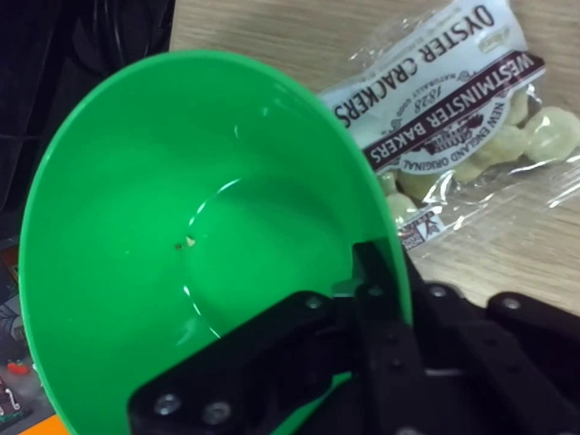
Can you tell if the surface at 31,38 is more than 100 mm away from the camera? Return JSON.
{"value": true}
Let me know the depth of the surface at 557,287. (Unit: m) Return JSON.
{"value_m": 0.195}
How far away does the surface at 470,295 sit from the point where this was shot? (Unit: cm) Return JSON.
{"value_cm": 20.4}
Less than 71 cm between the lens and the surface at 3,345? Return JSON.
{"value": true}
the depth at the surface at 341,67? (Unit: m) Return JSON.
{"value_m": 0.194}
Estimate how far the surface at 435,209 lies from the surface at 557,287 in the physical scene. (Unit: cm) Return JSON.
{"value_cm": 6.6}
